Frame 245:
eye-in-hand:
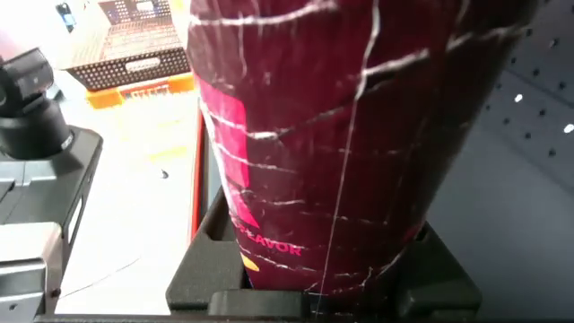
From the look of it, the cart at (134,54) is 68.4 centimetres from the camera.
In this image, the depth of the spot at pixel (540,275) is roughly 20.8 centimetres.
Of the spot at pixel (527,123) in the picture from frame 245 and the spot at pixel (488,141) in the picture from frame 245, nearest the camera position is the spot at pixel (527,123) in the picture from frame 245.
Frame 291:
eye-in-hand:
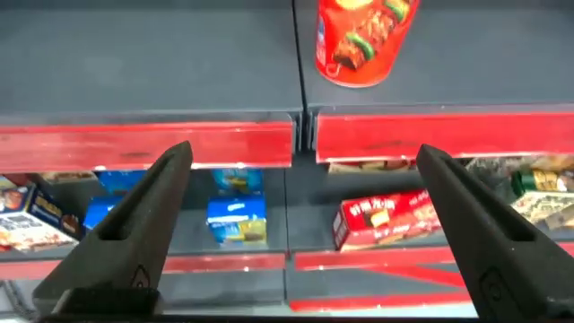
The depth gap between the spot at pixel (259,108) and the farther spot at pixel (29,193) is 21.9 centimetres.
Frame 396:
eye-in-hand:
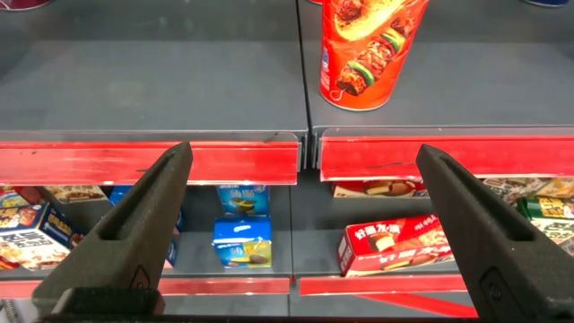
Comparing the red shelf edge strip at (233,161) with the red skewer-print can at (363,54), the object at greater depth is the red shelf edge strip.
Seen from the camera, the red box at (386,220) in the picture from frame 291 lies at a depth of 49.4 centimetres.
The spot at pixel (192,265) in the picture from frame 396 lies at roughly 56.2 centimetres from the camera.
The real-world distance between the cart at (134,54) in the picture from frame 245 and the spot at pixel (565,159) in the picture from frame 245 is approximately 77.5 centimetres.
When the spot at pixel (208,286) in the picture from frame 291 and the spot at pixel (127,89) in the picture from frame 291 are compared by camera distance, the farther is the spot at pixel (208,286) in the picture from frame 291.
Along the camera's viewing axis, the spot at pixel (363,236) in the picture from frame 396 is 50.2 centimetres out.
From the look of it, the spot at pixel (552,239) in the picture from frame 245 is 22.9 centimetres from the camera.
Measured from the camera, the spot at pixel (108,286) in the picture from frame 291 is 6.5 centimetres away.
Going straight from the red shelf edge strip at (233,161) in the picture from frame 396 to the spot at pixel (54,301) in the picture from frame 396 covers 19.0 centimetres.
